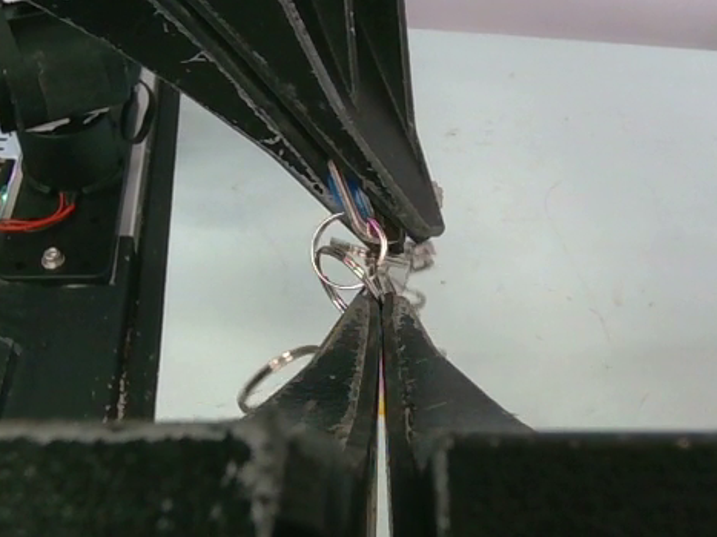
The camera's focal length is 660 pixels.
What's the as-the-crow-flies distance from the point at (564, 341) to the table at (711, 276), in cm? Roughly 16 centimeters in a straight line.
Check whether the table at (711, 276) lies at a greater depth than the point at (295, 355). Yes.
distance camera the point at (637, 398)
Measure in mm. I'd say 445 millimeters.
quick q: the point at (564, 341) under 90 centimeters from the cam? Yes.
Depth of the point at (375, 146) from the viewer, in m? It's 0.15 meters away.
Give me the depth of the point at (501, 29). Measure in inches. Approximately 31 inches.
